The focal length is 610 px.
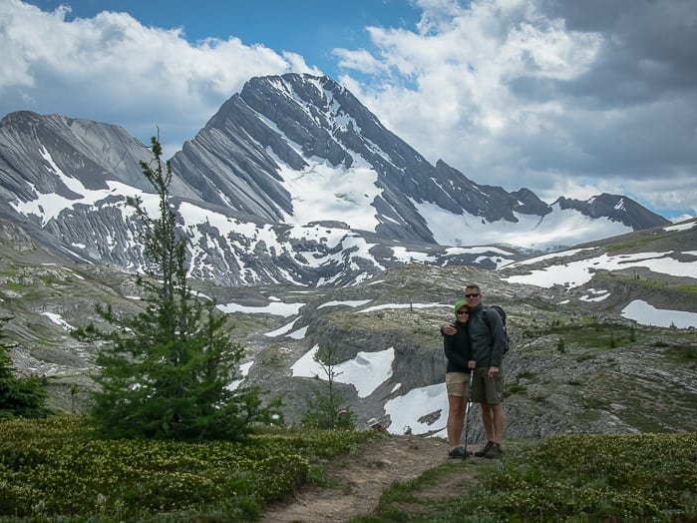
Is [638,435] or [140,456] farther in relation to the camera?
[638,435]

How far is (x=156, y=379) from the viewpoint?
15121 millimetres

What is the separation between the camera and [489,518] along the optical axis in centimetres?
936

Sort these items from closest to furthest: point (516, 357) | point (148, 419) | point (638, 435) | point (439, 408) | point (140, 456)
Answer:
point (140, 456) → point (148, 419) → point (638, 435) → point (516, 357) → point (439, 408)

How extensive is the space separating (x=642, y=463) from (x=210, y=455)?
361 inches

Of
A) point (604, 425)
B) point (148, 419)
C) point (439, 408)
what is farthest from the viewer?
point (439, 408)

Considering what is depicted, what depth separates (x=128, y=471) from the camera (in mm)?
11176

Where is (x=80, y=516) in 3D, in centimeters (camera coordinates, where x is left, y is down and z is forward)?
(381, 361, 862)

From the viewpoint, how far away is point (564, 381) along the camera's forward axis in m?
43.6

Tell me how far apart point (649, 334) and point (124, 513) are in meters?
58.2

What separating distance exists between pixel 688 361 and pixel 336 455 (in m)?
36.9

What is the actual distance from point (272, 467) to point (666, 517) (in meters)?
7.04

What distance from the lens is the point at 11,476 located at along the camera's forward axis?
1024 centimetres

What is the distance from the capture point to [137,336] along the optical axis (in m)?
16.1

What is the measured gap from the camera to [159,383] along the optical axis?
1532cm

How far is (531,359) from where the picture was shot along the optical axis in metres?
53.0

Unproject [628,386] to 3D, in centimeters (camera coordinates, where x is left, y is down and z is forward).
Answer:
(-1822, 814, 3955)

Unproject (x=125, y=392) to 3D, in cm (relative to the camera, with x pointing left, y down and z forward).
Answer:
(547, 321, 1488)

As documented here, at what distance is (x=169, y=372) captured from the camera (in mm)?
14887

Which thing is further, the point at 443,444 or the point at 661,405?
the point at 661,405

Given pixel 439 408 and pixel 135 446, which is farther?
pixel 439 408

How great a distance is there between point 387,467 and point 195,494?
6.86 m

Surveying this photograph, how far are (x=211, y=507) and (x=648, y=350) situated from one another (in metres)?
46.8
